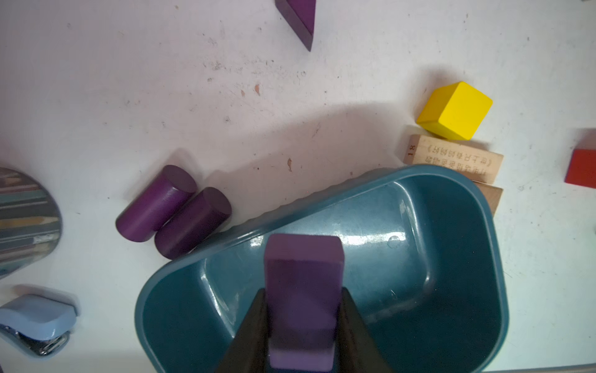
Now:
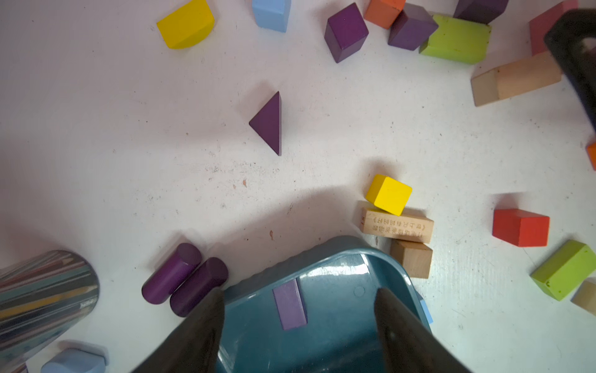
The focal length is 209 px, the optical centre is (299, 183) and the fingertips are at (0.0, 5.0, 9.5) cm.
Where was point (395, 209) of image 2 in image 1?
[466, 129]
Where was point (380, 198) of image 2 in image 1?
[447, 113]
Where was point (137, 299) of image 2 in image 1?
[111, 235]
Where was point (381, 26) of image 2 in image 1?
out of view
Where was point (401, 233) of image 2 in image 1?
[460, 169]
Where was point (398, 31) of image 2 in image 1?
out of view
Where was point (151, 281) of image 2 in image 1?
[129, 211]
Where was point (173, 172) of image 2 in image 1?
[158, 65]
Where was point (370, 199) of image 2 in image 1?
[429, 118]
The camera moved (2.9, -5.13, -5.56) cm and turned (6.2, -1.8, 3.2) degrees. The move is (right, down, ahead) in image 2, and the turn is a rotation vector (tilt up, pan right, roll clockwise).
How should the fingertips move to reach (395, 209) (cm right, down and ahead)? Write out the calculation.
In image 1: (466, 129)
Lens distortion: small
With the camera's turn undone = (466, 129) rotated by (-6.2, 1.8, -3.2) degrees = (470, 142)
Shift in x = 470 − 395 = 75 px
Pixels from centre = 470 − 299 = 171 px
Depth = (focal length × move right − pixels from centre × move ahead) / shift = (209 × 2.9 − 171 × (-5.56)) / 75 = (606.1 − (-950.76)) / 75 = 1556.86 / 75 = 20.8 cm
Right of the camera = (x − centre x) × depth / focal length = (395 − 299) × 20.8 / 209 = 9.6 cm
Down from the camera = (y − centre y) × depth / focal length = (209 − 183) × 20.8 / 209 = 2.6 cm
Offset = (right, down, depth) − fingertips = (9.6, 2.6, 20.8) − (0.0, 5.0, 9.5) = (9.6, -2.4, 11.3) cm
Between the fingers? no
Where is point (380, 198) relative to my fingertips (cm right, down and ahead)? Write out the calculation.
In image 1: (447, 113)
Lens distortion: small
With the camera's turn undone = (447, 113) rotated by (-6.2, 1.8, -3.2) degrees = (449, 128)
Shift in y = 128 − 198 = -70 px
Pixels from centre = 128 − 183 = -55 px
Depth = (focal length × move down − pixels from centre × move ahead) / shift = (209 × (-5.13) − (-55) × (-5.56)) / (-70) = (-1072.17 − 305.8) / (-70) = -1377.97 / (-70) = 19.7 cm
Right of the camera = (x − centre x) × depth / focal length = (380 − 299) × 19.7 / 209 = 7.6 cm
Down from the camera = (y − centre y) × depth / focal length = (198 − 183) × 19.7 / 209 = 1.4 cm
Offset = (right, down, depth) − fingertips = (7.6, 1.4, 19.7) − (0.0, 5.0, 9.5) = (7.6, -3.6, 10.2) cm
Between the fingers? no
